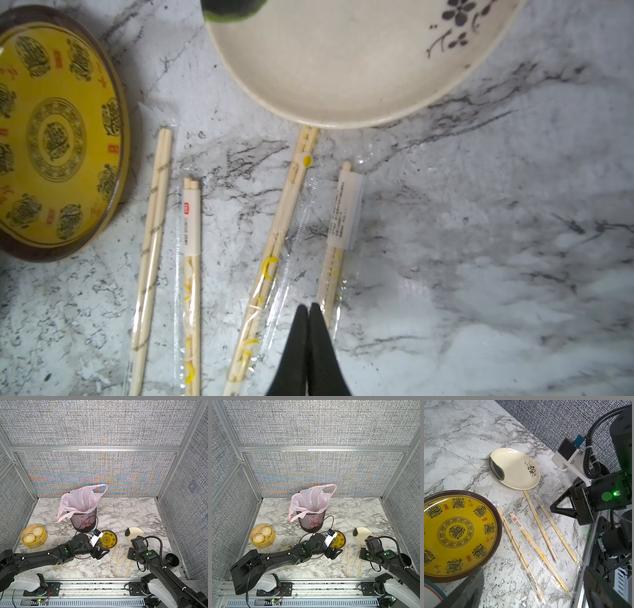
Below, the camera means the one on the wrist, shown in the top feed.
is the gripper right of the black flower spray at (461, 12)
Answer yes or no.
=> no
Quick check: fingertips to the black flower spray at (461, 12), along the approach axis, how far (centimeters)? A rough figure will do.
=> Still 7 centimeters.
